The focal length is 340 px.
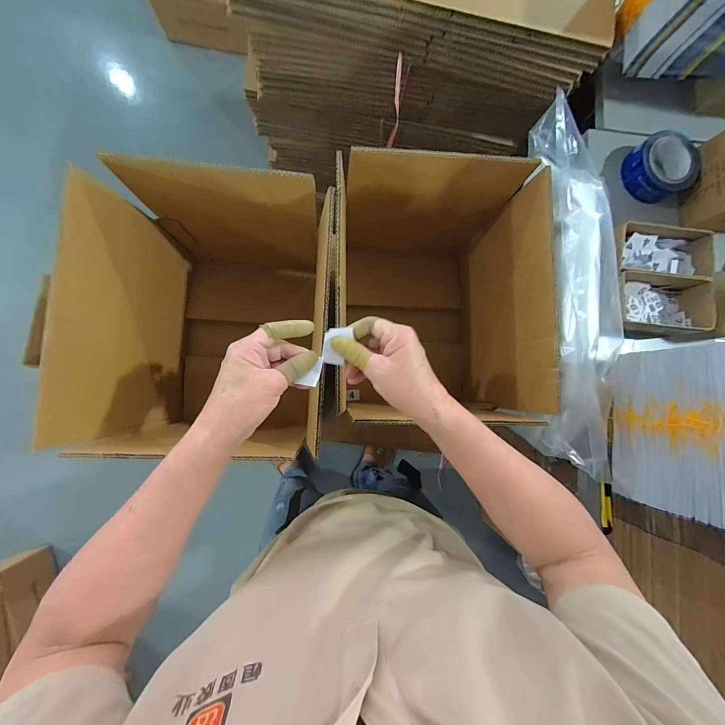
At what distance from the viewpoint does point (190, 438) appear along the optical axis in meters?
0.312

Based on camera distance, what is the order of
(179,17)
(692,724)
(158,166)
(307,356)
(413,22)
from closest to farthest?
(692,724), (307,356), (158,166), (413,22), (179,17)

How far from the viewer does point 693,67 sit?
59.8 cm

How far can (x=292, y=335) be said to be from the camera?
14.28 inches

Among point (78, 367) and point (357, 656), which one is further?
point (78, 367)

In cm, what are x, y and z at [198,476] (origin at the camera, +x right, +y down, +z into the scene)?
(-15.3, 10.6, 31.4)

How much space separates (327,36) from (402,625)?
0.857 meters

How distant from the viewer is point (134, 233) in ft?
1.698

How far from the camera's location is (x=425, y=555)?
13.62 inches

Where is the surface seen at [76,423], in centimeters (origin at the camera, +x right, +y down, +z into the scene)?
(-38.2, 8.1, 45.2)

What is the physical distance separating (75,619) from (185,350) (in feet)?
1.716

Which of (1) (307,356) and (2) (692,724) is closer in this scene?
(2) (692,724)

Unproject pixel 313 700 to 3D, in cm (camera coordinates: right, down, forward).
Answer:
(-2.8, 19.2, 19.2)

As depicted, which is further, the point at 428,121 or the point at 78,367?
the point at 428,121

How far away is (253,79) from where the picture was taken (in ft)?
2.255

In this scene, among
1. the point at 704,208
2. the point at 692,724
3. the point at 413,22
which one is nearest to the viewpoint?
the point at 692,724

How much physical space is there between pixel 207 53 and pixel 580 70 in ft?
4.691

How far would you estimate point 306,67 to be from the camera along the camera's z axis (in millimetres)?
664

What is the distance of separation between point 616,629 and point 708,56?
35.02 inches

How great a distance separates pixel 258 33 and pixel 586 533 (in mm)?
898

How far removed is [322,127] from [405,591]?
941mm

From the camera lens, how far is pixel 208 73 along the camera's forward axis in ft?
4.434

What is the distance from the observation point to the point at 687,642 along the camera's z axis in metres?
0.477
